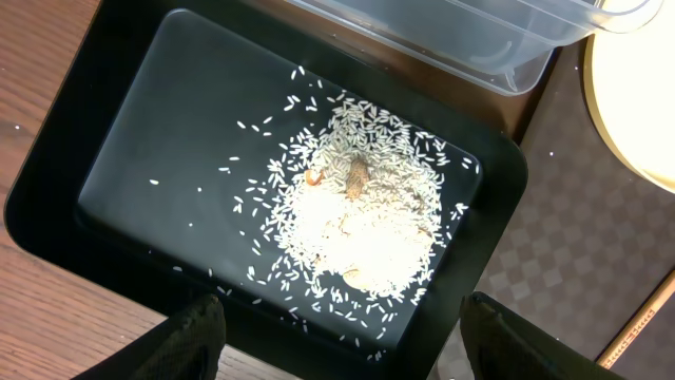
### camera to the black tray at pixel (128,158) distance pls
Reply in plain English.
The distance from the camera to the black tray at pixel (128,158) is 23.5 cm.

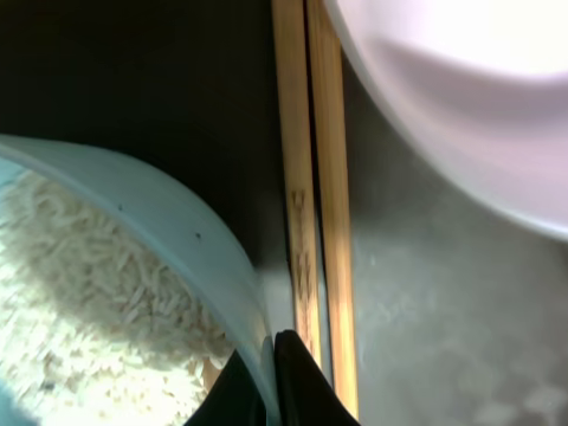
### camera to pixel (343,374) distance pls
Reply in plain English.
The distance from the camera to pixel (343,374) is 12.4 cm.

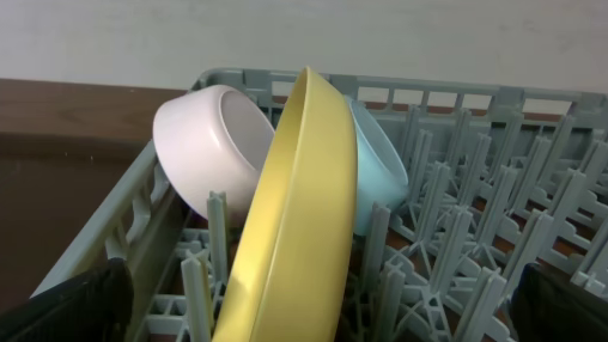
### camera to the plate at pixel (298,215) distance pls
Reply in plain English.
The distance from the camera to the plate at pixel (298,215) is 9.1 cm.

